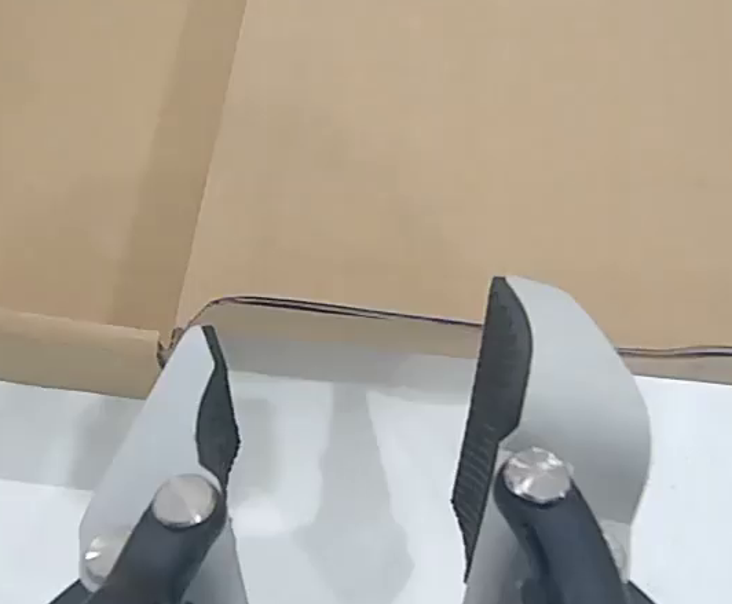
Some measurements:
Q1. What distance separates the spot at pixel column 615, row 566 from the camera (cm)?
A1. 7.4 centimetres or so.

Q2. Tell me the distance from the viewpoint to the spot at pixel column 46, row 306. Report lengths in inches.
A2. 9.4 inches, roughly.

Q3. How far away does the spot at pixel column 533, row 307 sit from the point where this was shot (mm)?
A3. I'd say 101 millimetres.

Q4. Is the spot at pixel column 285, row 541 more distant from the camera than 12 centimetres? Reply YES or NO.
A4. YES

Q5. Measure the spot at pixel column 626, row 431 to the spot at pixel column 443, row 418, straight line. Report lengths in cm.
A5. roughly 14.5 centimetres

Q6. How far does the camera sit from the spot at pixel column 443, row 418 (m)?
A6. It's roughly 0.230 metres from the lens.

